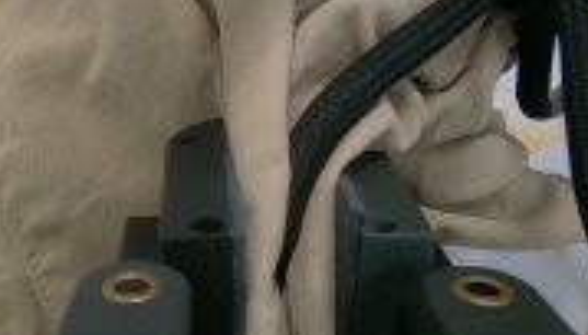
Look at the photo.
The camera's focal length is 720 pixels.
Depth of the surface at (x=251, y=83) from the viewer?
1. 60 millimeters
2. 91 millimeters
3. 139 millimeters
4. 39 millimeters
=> 2
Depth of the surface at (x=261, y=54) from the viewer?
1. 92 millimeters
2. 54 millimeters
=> 1
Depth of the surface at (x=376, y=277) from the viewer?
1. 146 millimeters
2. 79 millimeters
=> 2
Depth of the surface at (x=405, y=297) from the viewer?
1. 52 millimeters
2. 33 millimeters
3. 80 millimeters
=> 3
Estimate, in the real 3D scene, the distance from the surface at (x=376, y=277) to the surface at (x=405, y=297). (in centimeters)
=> 0.4 centimeters.
